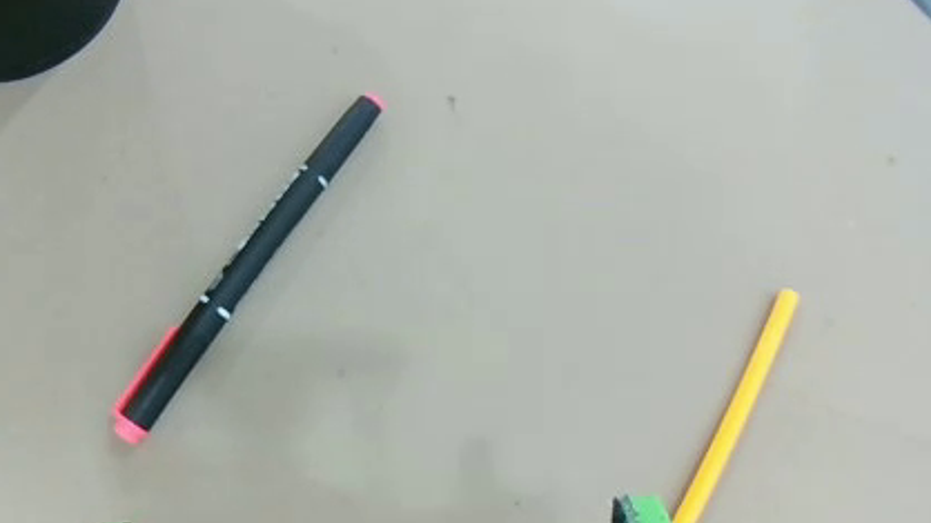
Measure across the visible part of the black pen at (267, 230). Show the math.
Actual size ≈ 13.0 cm
Opposite edges: (118, 435), (365, 97)
Apparent size = sqrt((365 - 118)^2 + (435 - 97)^2) = 419 px
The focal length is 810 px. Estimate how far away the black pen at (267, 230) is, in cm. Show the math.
Distance = focal length * actual size / apparent size = 810 * 13.0 / 419 = 25.1 cm
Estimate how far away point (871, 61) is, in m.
0.290
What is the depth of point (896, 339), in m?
0.278
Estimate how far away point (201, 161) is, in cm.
24.8
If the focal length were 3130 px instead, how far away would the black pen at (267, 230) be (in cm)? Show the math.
Distance = focal length * actual size / apparent size = 3130 * 13.0 / 419 = 97.1 cm
